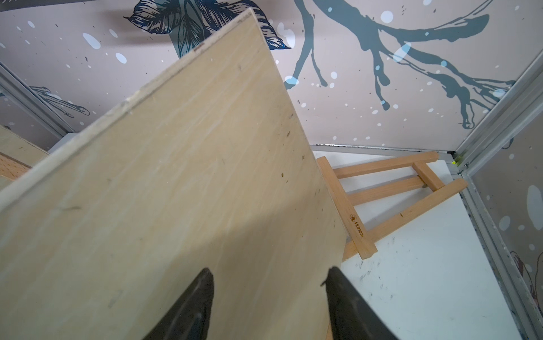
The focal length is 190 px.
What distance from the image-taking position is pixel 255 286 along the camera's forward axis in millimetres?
131

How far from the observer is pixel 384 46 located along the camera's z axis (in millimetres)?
335

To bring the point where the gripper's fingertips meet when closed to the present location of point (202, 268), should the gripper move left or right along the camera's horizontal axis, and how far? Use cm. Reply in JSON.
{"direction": "left", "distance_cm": 3.5}

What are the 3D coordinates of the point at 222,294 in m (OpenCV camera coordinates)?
(-0.027, 0.066, 0.107)

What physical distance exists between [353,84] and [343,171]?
0.169m

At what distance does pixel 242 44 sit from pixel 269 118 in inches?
2.01

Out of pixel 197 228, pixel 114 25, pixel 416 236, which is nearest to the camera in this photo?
pixel 197 228

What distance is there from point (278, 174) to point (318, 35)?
0.989 ft

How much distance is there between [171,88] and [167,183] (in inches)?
1.66

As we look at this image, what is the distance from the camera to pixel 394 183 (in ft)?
1.280

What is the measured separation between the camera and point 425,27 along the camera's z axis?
30.4 centimetres

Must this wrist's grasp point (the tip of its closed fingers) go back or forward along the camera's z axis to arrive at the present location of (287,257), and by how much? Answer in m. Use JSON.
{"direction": "forward", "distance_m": 0.073}

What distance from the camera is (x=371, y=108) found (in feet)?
1.391

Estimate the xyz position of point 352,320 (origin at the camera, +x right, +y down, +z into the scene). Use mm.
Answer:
(29, 50, 66)

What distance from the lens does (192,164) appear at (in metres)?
0.099

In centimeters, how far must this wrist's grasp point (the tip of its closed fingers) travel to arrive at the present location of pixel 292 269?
8.8

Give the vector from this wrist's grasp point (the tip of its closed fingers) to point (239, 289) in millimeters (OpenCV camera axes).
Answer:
(-20, 20, 23)

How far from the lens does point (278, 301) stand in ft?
0.507

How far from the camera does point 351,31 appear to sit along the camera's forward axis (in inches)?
12.96

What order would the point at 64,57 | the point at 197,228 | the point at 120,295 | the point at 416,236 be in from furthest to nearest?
the point at 64,57
the point at 416,236
the point at 197,228
the point at 120,295

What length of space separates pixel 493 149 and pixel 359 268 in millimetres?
369

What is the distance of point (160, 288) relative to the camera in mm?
81

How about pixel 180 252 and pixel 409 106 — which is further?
pixel 409 106

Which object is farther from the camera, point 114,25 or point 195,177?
point 114,25

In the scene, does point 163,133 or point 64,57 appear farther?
point 64,57

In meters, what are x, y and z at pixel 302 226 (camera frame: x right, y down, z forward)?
(0.033, 0.054, 0.192)

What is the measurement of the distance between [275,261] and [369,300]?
236 millimetres
